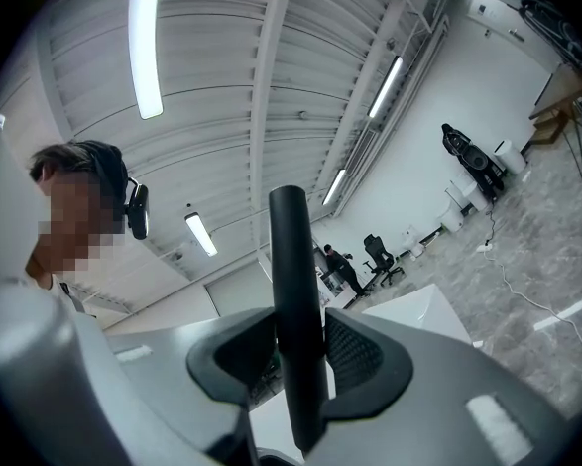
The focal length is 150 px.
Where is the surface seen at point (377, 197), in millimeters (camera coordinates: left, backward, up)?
(-2394, -3732, 998)

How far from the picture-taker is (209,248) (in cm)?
243.8

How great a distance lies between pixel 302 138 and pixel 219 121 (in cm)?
134.9

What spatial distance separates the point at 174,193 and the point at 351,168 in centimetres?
368.1

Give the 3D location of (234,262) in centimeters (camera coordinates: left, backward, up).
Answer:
(149.1, -378.9, -76.3)

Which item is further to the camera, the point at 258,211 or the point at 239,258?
the point at 239,258

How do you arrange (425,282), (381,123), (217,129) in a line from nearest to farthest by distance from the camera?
1. (217,129)
2. (425,282)
3. (381,123)

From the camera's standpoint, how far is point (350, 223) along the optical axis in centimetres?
488.6

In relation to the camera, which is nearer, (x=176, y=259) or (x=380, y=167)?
(x=176, y=259)

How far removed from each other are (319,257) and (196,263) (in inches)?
128.46

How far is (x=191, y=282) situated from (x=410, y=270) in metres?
4.870

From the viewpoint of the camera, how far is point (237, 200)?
251.1cm

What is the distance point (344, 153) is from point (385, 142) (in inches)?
43.15

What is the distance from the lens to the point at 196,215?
5.831ft

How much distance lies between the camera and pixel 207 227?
252.7 centimetres

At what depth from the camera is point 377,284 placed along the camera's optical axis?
339.1 centimetres

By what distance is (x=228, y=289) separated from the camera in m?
3.512

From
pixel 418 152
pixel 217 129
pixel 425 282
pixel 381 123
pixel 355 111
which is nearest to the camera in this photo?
pixel 217 129

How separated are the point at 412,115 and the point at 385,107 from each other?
0.654 m

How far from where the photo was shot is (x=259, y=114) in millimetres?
1370

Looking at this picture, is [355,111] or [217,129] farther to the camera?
[355,111]

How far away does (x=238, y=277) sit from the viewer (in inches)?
146.48

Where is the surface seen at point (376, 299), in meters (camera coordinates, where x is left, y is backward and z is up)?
(-1.754, -2.654, -1.395)
